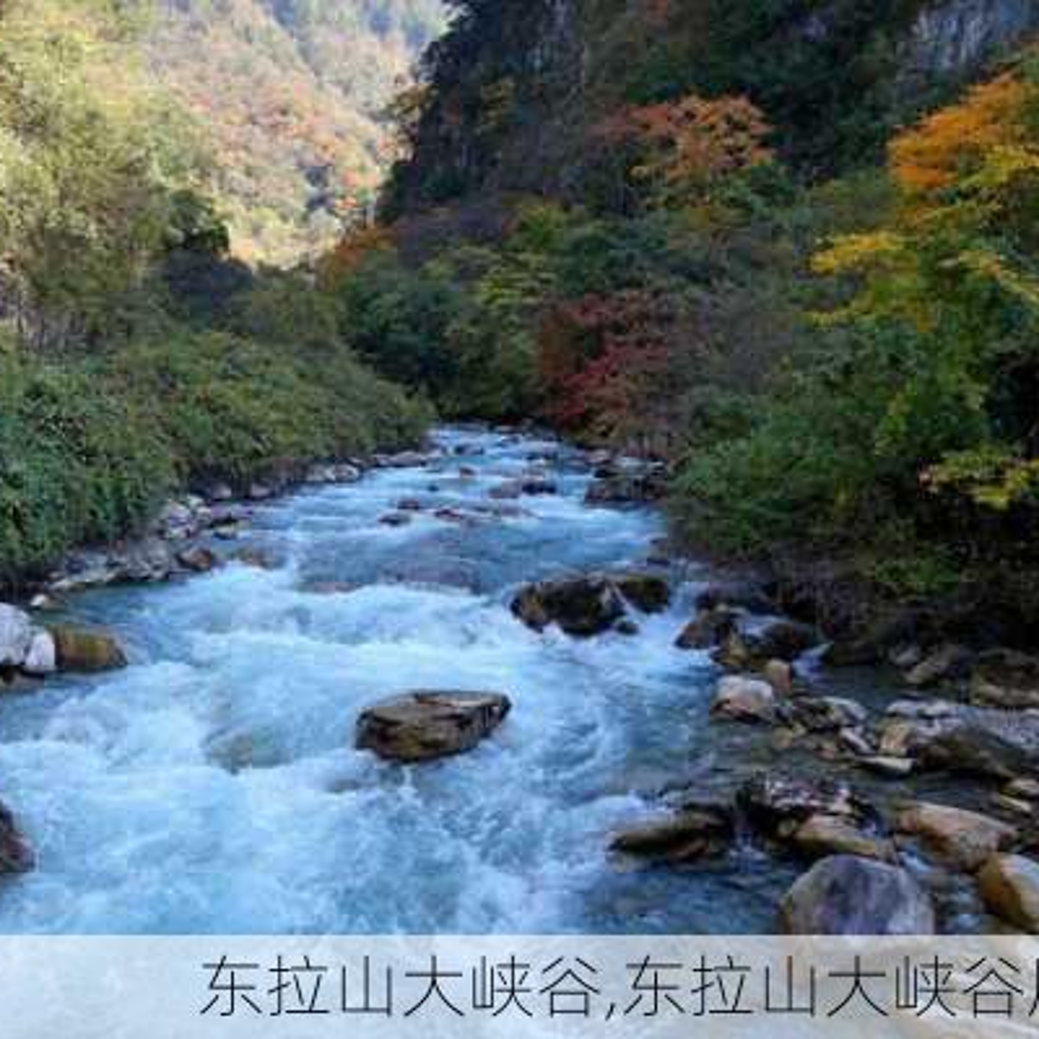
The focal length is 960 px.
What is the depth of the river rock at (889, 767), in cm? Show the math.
Opposite edges: (856, 760), (915, 768)
Actual size ≈ 37.9 cm
Size in the image = √((915 − 856)² + (768 − 760)²) = 60 px
Depth = focal length × actual size / size in the image = 960 × 37.9 / 60 = 606.4 cm
